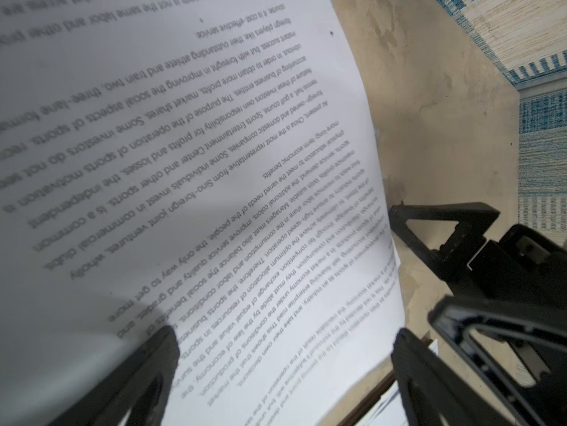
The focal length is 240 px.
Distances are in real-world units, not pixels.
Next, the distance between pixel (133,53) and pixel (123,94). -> Just about 1.4 centimeters.
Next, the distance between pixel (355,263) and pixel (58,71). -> Just about 15.8 centimeters.
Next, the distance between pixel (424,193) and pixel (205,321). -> Just about 20.3 centimeters.
